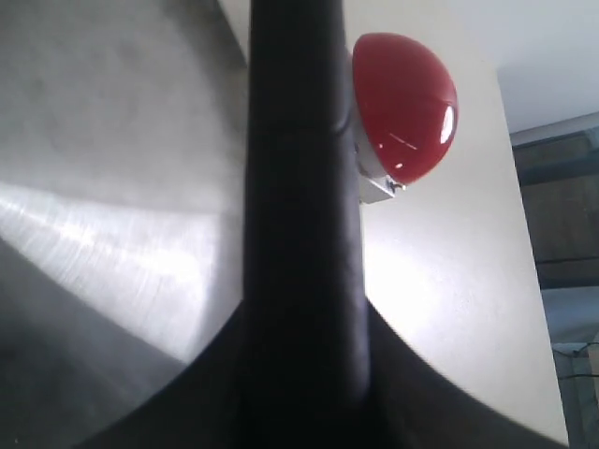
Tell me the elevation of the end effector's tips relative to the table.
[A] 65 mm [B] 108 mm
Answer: A
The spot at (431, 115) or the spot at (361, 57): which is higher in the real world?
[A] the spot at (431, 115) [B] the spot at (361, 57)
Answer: A
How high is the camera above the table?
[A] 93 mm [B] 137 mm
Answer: B
